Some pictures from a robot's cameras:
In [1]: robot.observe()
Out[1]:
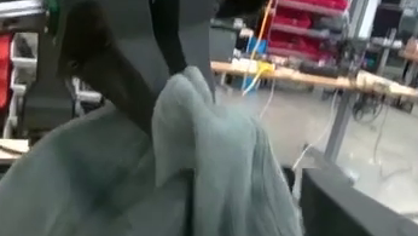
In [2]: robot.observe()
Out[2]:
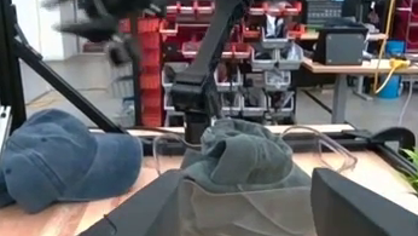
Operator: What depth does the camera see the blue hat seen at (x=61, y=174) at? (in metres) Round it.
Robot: Close to 0.6 meters.
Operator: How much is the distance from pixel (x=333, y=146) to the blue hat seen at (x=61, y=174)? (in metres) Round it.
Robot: approx 0.5 meters
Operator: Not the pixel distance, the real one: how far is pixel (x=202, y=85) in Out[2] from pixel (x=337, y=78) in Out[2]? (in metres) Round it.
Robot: approx 2.1 meters
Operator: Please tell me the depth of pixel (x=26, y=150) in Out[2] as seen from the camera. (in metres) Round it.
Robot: 0.6 meters, roughly.
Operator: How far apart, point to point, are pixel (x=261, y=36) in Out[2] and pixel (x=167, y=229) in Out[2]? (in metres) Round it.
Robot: They're about 2.3 meters apart.
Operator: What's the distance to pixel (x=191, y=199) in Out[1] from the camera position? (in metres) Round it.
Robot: Close to 0.1 meters.
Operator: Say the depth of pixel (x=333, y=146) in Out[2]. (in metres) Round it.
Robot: Around 0.8 meters.
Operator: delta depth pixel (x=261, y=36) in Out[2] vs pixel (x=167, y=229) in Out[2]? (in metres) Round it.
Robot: Pixel (x=261, y=36) in Out[2] is 2.2 meters farther back.
